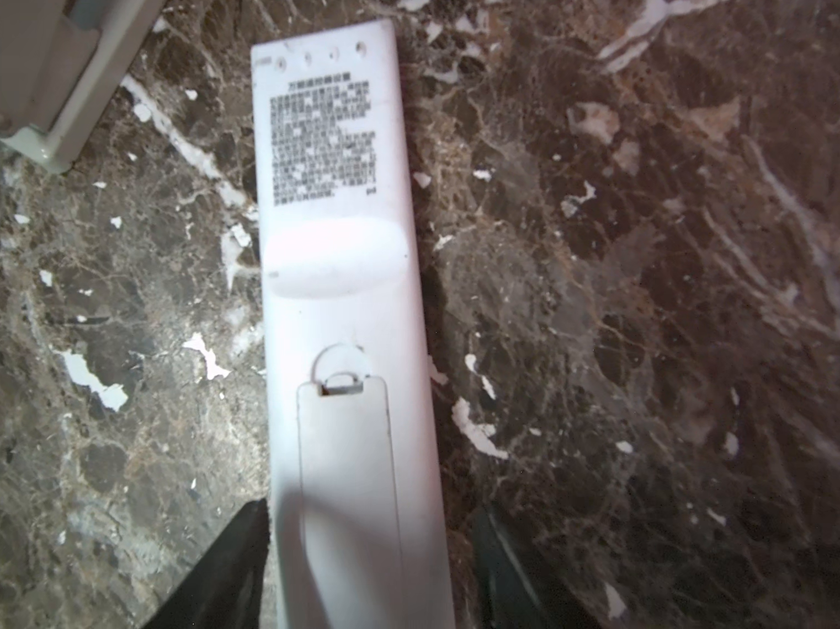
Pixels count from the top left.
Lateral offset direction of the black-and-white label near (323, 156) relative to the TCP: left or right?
left
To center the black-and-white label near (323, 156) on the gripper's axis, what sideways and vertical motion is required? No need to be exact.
0.01 m left, 0.08 m up
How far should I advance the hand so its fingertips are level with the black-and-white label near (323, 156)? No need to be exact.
0.06 m
